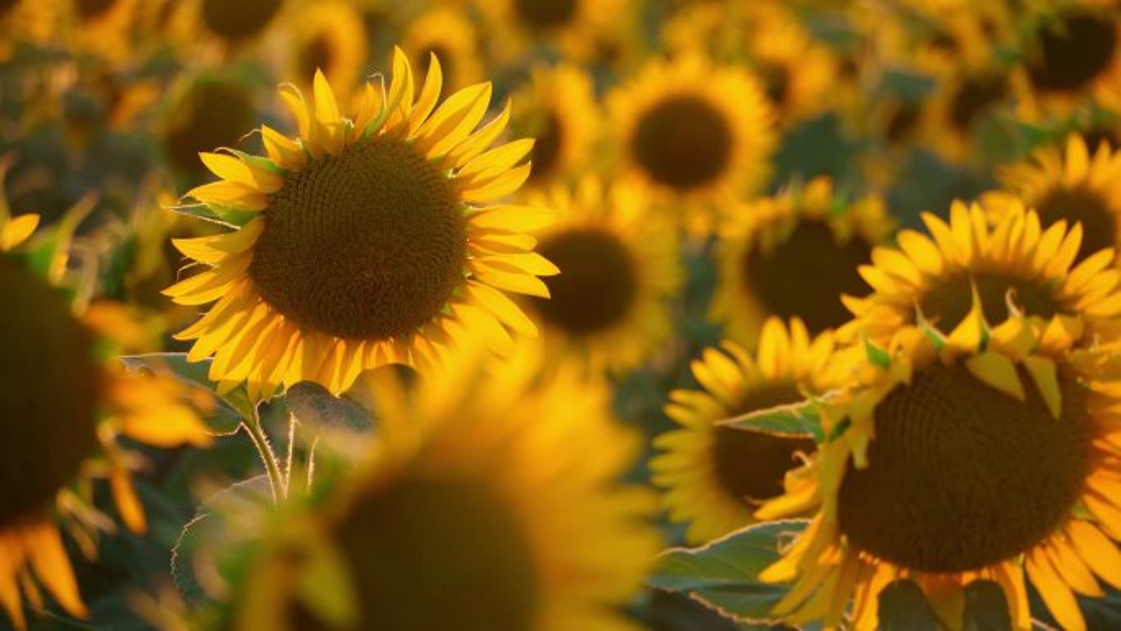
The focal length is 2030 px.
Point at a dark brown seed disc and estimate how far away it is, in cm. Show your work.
Position in the image: (964, 472)
Edges: (839, 518), (1089, 426)
Size in pixels = √((1089 − 839)² + (518 − 426)²) = 266 px
True size ≈ 14.5 cm
Depth = focal length × true size ÷ size in pixels = 2030 × 14.5 ÷ 266 = 110.7 cm
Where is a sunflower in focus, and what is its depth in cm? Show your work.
Position in the image: (363, 240)
Edges: (179, 335), (530, 148)
Size in pixels = √((530 − 179)² + (335 − 148)²) = 398 px
True size ≈ 23.0 cm
Depth = focal length × true size ÷ size in pixels = 2030 × 23.0 ÷ 398 = 117.3 cm
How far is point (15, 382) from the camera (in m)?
0.89
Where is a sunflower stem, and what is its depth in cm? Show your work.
Position in the image: (266, 456)
Edges: (253, 410), (281, 499)
Size in pixels = √((281 − 253)² + (499 − 410)²) = 93 px
True size ≈ 5.1 cm
Depth = focal length × true size ÷ size in pixels = 2030 × 5.1 ÷ 93 = 111.3 cm
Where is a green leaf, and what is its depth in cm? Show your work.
Position in the image: (730, 571)
Edges: (653, 585), (803, 528)
Size in pixels = √((803 − 653)² + (585 − 528)²) = 160 px
True size ≈ 9.4 cm
Depth = focal length × true size ÷ size in pixels = 2030 × 9.4 ÷ 160 = 119.3 cm
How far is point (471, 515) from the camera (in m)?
0.83
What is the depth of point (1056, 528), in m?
1.16
